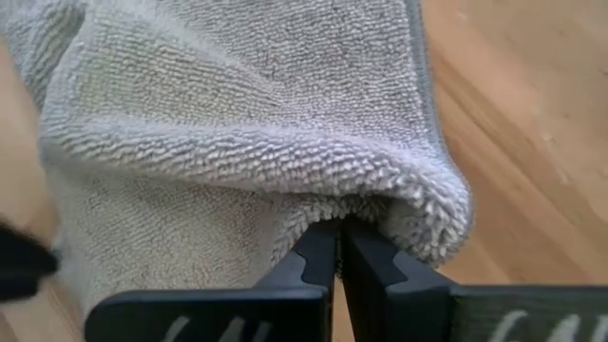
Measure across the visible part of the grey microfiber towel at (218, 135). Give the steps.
Actual size ≈ 16.0 cm
Endpoints: (42, 159), (434, 106)
Apparent size = √((434 - 42)² + (159 - 106)²) = 396 px
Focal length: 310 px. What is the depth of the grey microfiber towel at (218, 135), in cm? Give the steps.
Distance from the camera = focal length × actual size / apparent size = 310 × 16.0 / 396 = 12.5 cm
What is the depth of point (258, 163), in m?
0.108
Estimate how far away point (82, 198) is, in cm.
13.9
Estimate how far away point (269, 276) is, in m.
0.062
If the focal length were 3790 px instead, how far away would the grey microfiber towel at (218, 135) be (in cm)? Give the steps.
Distance from the camera = focal length × actual size / apparent size = 3790 × 16.0 / 396 = 153.1 cm
